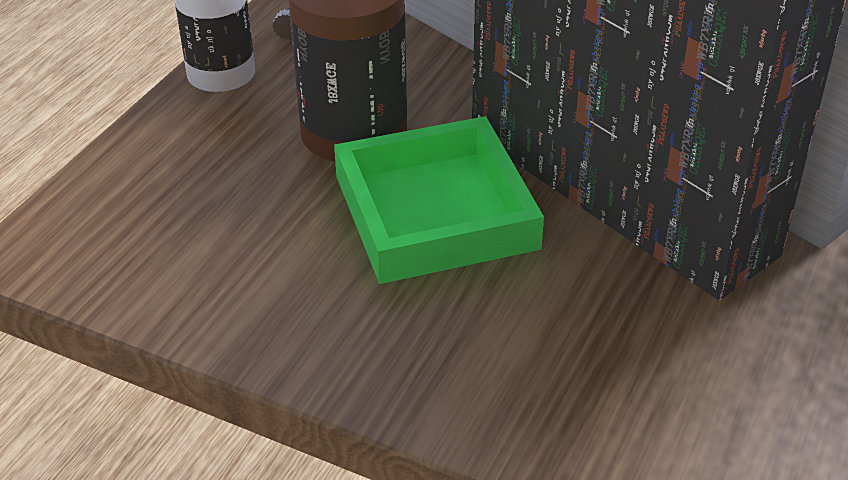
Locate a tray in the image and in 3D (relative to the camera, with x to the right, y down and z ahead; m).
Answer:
(437, 199), at (0.007, -0.022, 0.676)

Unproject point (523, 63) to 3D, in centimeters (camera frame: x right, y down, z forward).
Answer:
(5.3, -9.4, 65.6)

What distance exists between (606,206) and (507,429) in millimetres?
153

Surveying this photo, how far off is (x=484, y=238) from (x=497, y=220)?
0.037 ft

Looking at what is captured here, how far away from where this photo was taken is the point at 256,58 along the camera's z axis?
2.578 ft

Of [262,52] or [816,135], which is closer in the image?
[816,135]

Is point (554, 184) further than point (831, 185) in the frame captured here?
Yes

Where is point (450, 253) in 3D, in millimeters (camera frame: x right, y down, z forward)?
(14, 7, 632)

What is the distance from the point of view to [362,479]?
1676 mm

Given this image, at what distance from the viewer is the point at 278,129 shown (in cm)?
73.0

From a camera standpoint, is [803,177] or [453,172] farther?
[453,172]

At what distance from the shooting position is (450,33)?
80.0 cm

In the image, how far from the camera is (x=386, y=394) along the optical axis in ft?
1.890

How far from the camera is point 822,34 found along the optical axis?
543mm

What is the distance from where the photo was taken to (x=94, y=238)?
0.659 m

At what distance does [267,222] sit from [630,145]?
0.198 metres

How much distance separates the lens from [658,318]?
0.612 m

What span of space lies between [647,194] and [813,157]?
0.281 feet
